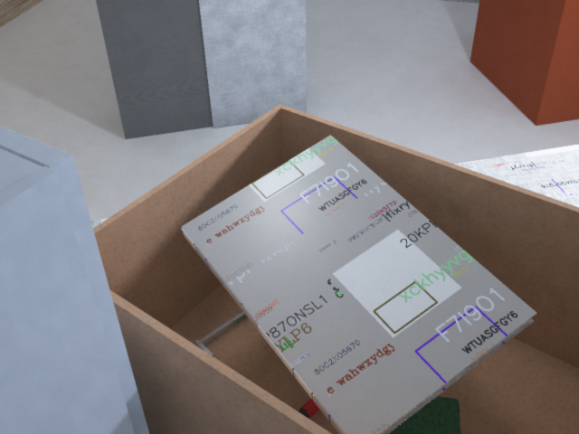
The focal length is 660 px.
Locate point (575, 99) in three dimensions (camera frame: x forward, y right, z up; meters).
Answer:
(2.427, 1.029, 0.425)

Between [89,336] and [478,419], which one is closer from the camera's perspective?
[89,336]

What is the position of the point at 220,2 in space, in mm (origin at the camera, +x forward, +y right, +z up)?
(2225, -236, 731)

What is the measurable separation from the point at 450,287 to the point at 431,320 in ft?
0.110

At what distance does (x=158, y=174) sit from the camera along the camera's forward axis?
2.288m

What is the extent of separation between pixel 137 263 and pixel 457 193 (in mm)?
298

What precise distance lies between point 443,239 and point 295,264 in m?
0.122

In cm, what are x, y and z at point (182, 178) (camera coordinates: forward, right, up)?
(60.0, -9.9, 3.5)

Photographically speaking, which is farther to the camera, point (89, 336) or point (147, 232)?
point (147, 232)

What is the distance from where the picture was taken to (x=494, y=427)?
57.9 centimetres

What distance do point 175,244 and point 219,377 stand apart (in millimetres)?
225

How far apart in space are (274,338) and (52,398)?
0.634ft

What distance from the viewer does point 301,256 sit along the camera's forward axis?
0.545 meters

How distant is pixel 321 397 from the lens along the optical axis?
1.540 ft

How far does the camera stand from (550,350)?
636mm

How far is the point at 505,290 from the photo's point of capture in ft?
1.658

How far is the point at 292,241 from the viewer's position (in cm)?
55.5

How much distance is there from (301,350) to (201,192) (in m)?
0.208

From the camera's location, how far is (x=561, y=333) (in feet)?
2.024

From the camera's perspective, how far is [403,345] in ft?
1.597
